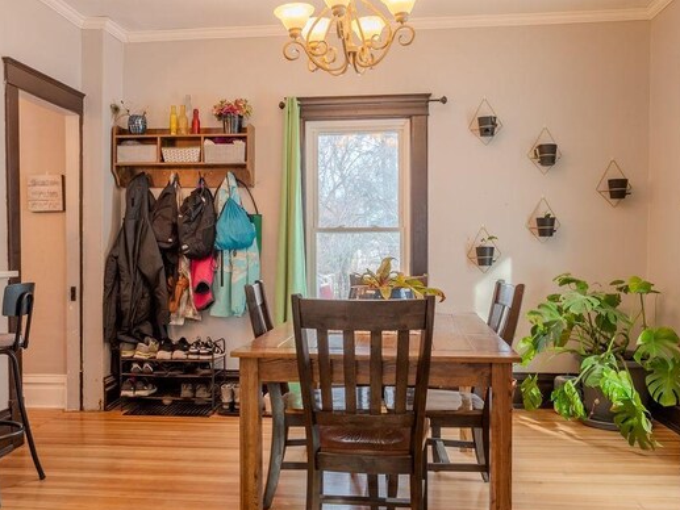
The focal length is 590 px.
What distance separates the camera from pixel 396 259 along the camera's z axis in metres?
4.37

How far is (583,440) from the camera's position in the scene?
3543mm

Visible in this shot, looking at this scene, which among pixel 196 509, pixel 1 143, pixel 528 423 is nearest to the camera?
pixel 196 509

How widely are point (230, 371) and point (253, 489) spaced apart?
2292 millimetres

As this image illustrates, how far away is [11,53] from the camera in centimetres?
337

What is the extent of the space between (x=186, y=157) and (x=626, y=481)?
3.30 meters

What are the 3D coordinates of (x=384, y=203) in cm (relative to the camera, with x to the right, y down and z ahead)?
(33, -38, 437)

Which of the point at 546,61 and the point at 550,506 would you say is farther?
the point at 546,61

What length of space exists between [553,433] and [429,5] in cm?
287

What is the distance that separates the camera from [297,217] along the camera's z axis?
4.20m

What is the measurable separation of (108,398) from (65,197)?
4.87 feet

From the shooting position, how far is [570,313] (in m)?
3.74

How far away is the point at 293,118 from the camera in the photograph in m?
4.22

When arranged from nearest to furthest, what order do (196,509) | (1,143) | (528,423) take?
1. (196,509)
2. (1,143)
3. (528,423)

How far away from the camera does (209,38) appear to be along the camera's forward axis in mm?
4354

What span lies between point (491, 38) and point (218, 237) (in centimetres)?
238

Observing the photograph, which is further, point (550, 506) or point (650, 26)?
point (650, 26)

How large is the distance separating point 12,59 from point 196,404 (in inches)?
99.0

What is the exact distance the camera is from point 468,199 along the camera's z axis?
14.0 feet

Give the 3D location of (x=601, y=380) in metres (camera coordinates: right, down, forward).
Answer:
(1.46, 0.70, 3.37)

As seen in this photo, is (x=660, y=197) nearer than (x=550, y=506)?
No

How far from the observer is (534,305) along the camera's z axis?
426 centimetres

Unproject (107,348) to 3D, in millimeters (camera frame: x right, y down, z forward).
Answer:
(-1673, 675, 4146)
